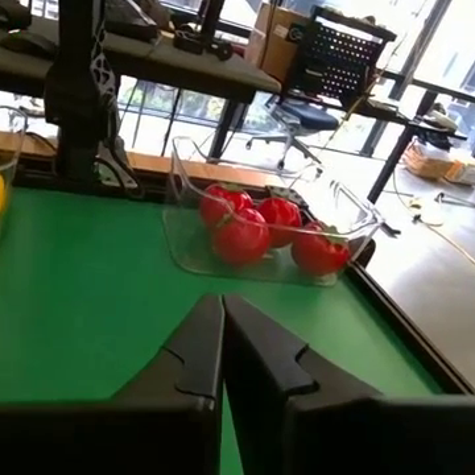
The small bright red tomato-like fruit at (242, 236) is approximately 67 millimetres in width.
